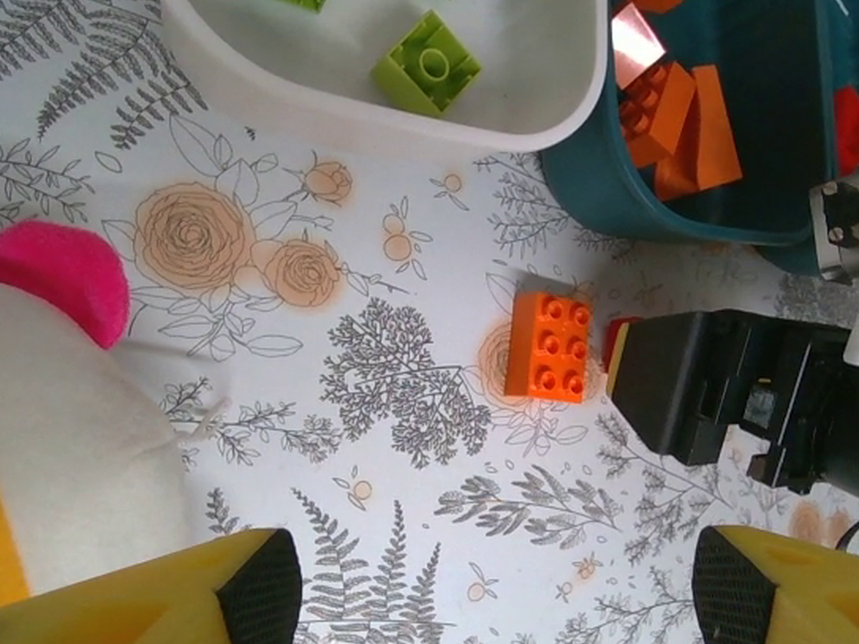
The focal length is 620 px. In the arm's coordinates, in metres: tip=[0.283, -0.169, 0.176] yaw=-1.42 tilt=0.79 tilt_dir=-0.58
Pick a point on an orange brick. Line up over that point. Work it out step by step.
Orange brick: pixel (548, 353)
Where the gripper would land: (252, 463)
Gap right in the picture ≈ 0.120 m
Gap up in the picture ≈ 0.042 m
Picture right, in the arm's axes = (cos(yaw), sin(yaw)) = (cos(-1.42), sin(-1.42)) = (0.150, -0.989)
Picture up, in the arm's axes = (-sin(yaw), cos(yaw)) = (0.989, 0.150)
Move = gap right * picture right + gap up * picture up = 0.120 * (0.150, -0.989) + 0.042 * (0.989, 0.150) = (0.060, -0.112) m
New position = tip + move = (0.283, -0.169) + (0.060, -0.112) = (0.343, -0.281) m
Distance to move = sqrt(0.060^2 + (-0.112)^2) = 0.127 m
Lined up already (within 0.02 m)? 0.127 >= 0.02, so no
